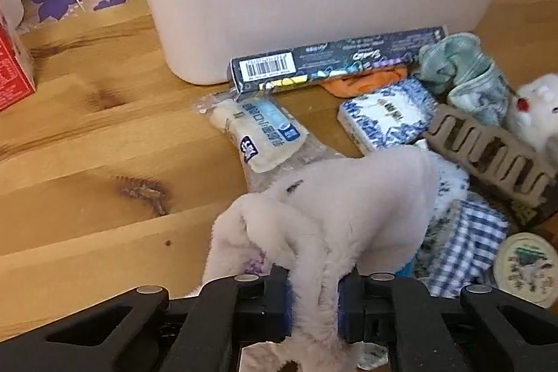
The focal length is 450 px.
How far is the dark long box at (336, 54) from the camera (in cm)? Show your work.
True span ≈ 2.4 cm
Edges: (334, 41), (341, 77)
Span in pixels = √((341 − 334)² + (77 − 41)²) = 37 px
Distance from the camera = focal length × true span ÷ span in pixels = 450 × 2.4 ÷ 37 = 29.2 cm
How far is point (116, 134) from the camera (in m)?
0.288
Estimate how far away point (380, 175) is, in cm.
13.1
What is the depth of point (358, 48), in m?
0.289
